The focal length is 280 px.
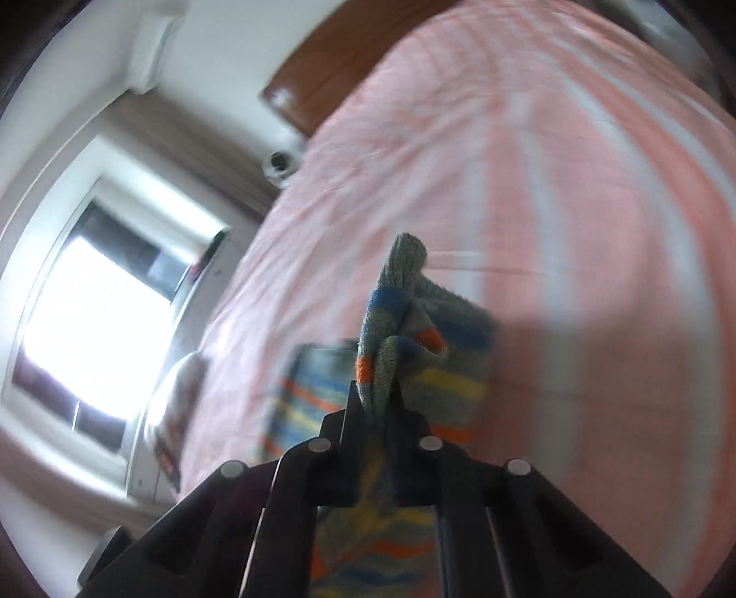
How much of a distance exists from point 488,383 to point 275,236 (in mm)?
869

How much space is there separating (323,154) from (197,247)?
6.488 feet

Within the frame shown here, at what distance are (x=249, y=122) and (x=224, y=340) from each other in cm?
202.5

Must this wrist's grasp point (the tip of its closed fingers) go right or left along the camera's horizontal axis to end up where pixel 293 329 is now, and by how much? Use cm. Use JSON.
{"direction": "left", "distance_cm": 12.8}

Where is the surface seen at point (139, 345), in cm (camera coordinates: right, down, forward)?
(-248.7, 37.2, 228.7)

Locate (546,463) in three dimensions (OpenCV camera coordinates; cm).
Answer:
(10.9, 9.5, 13.0)

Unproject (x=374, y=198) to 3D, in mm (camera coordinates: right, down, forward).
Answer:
(10, -212, 506)

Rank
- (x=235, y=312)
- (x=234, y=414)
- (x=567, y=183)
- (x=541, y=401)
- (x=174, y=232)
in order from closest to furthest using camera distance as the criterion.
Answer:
(x=541, y=401) → (x=567, y=183) → (x=234, y=414) → (x=235, y=312) → (x=174, y=232)

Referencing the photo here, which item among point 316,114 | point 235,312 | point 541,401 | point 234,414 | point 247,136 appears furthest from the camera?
point 247,136

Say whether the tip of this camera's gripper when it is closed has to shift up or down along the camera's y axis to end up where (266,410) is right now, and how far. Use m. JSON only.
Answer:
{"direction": "down", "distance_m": 0.116}

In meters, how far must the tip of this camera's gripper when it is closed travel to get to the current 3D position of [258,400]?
0.366

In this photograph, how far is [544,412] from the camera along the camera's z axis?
14.9cm

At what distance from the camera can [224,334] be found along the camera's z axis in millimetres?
757

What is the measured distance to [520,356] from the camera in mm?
182

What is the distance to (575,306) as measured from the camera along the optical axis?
16.7cm

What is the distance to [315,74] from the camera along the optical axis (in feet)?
4.134

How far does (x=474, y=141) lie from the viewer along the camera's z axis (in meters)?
0.376

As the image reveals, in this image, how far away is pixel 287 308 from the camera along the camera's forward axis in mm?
512

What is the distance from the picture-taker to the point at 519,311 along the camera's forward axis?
0.202m

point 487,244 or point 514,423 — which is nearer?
point 514,423

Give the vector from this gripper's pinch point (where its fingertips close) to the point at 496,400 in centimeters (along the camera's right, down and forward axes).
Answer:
(8.9, 2.7, 5.0)

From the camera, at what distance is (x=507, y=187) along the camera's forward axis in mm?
276

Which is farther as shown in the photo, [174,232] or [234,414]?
[174,232]

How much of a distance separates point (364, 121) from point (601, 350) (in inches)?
48.60

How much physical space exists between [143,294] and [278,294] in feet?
9.155

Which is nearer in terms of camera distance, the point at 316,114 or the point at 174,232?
the point at 316,114

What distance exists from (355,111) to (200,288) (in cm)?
178.1
